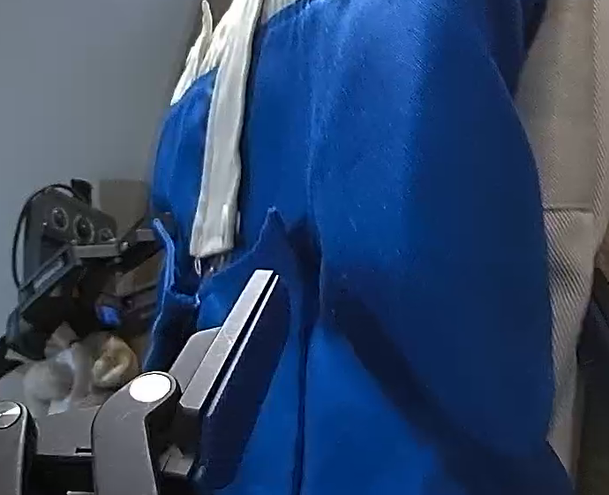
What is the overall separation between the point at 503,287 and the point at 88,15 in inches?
104.64

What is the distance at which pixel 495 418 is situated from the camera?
0.08m

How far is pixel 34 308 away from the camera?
0.973ft

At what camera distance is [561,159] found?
0.315 ft

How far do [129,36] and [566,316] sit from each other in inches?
105.17

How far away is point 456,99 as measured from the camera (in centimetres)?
8.4

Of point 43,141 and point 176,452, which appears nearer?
point 176,452

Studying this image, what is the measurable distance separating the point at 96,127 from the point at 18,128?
1.295ft

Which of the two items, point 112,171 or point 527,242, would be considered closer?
point 527,242

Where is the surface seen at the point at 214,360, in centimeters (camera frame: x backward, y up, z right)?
(-9.7, -2.1, -1.7)

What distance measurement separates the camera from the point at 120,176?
2.56 meters

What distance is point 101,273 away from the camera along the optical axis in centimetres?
29.4

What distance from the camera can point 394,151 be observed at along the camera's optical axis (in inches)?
3.59

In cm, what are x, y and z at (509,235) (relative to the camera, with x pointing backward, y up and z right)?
(-8.3, 0.1, 3.3)

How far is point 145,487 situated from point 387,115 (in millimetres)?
72

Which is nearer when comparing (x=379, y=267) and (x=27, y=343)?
(x=379, y=267)

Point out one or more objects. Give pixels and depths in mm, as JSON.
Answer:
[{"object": "folded garment", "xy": [402, 170], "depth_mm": 88}]

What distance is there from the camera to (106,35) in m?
2.35
